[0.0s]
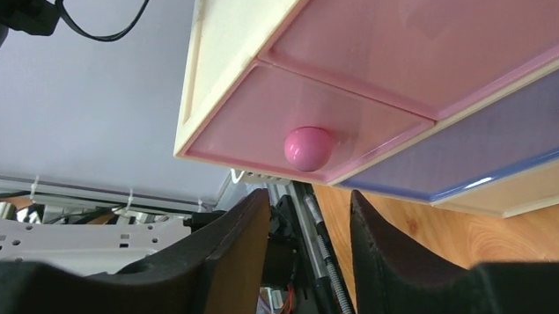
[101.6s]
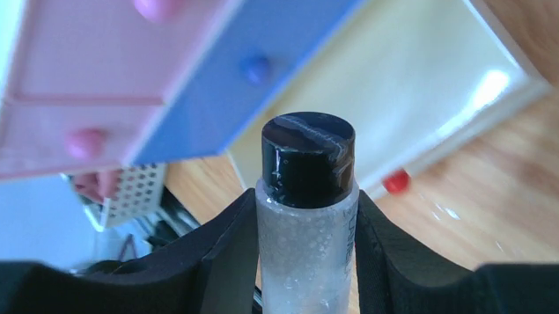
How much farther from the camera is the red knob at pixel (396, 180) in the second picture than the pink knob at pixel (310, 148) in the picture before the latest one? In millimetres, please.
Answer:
121 mm.
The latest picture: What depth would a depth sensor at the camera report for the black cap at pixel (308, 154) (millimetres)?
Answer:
107 mm.
